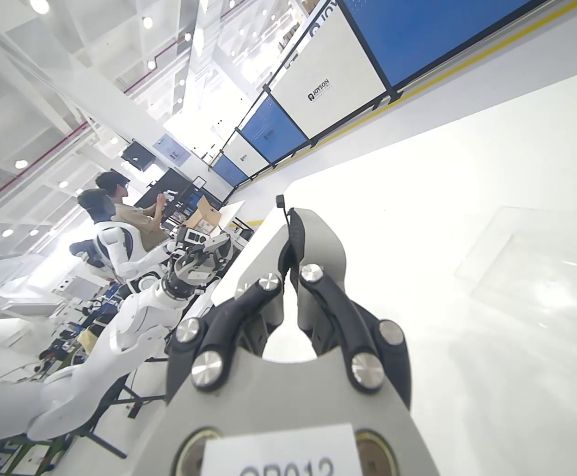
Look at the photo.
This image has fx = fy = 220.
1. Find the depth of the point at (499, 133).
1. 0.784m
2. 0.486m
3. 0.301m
3.
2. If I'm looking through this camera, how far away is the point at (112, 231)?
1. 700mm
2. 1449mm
2.
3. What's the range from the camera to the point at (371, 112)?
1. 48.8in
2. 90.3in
2.
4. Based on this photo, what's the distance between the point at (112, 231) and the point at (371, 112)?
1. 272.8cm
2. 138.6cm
1.
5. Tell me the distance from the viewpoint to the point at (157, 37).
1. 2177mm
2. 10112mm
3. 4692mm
3.
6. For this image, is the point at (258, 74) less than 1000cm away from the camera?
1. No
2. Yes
2.
